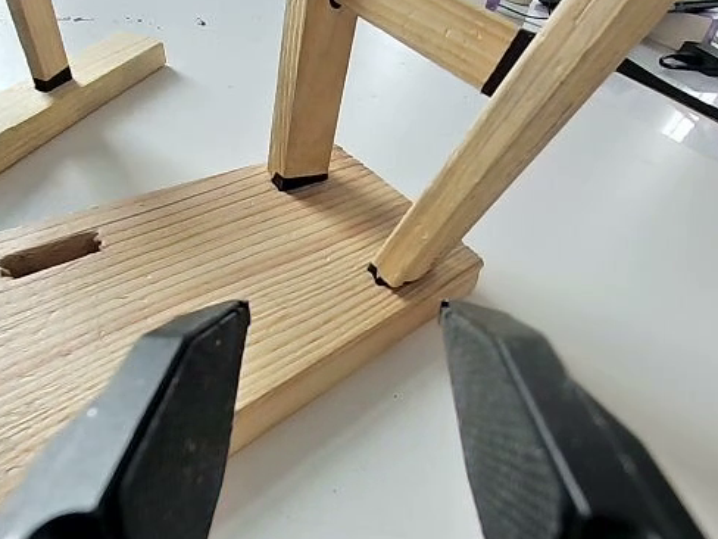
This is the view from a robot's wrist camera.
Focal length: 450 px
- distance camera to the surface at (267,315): 0.171 meters
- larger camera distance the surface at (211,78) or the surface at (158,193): The surface at (211,78)
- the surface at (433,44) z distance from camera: 0.167 meters
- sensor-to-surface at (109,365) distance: 0.146 meters
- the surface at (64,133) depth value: 0.269 meters
